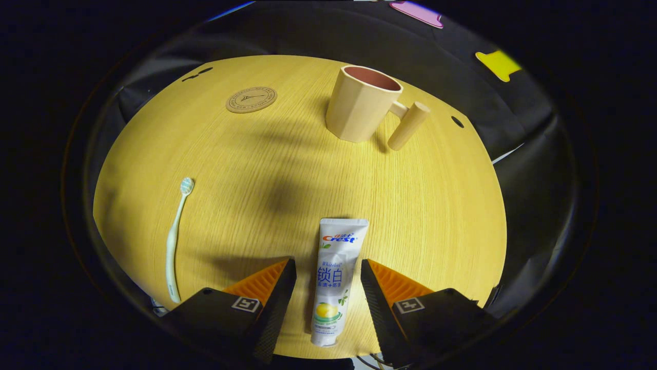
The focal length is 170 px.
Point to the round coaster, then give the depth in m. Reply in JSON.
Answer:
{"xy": [252, 99], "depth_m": 0.220}

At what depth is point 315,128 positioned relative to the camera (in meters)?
0.21

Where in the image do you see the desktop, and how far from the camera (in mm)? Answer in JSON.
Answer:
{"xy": [436, 205], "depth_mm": 201}

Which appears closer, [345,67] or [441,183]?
[345,67]

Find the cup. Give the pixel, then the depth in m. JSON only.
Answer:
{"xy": [359, 106], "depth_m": 0.156}

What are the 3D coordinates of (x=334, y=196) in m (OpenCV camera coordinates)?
(0.006, 0.008, 0.176)

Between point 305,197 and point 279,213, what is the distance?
3.3 centimetres

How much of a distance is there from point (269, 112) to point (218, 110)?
0.10 meters

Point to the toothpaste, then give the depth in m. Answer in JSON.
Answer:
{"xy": [333, 280], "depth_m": 0.117}

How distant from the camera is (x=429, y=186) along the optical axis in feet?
0.69

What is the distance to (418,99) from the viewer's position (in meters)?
0.34

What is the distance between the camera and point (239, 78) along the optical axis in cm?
24.8

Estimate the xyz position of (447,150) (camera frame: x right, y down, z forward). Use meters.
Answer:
(0.241, -0.089, 0.265)

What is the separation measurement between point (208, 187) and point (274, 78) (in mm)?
286

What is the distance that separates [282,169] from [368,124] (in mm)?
119

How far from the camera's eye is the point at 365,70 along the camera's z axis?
6.11 inches

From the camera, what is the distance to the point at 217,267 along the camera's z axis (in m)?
0.12

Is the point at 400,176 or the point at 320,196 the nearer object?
the point at 320,196

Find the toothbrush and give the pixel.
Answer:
[171,248]

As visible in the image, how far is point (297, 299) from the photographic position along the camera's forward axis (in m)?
0.12

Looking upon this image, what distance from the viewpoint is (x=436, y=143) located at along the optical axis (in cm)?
26.4
